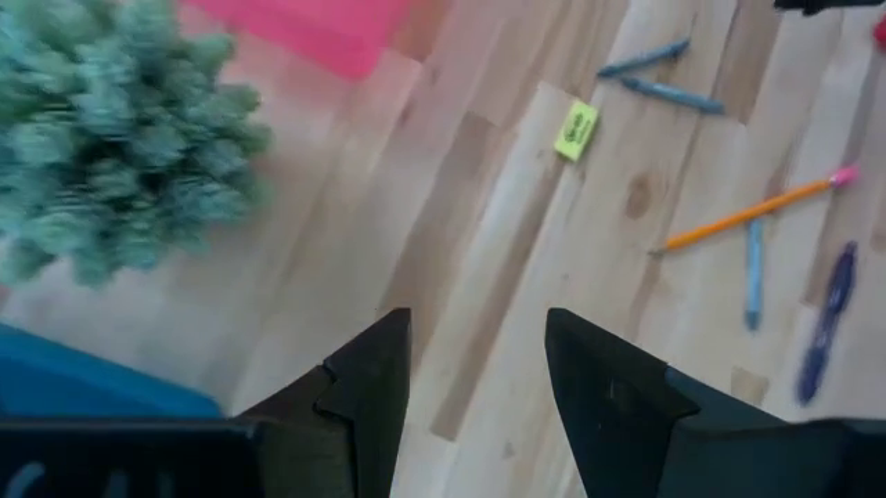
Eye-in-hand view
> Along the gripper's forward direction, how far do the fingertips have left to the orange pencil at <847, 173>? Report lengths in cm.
27.2 centimetres.
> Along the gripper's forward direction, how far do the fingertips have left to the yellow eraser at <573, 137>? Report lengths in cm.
25.9 centimetres.
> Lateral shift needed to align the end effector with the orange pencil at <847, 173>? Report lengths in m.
0.321 metres to the right.
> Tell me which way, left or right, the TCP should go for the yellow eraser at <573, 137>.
Right.
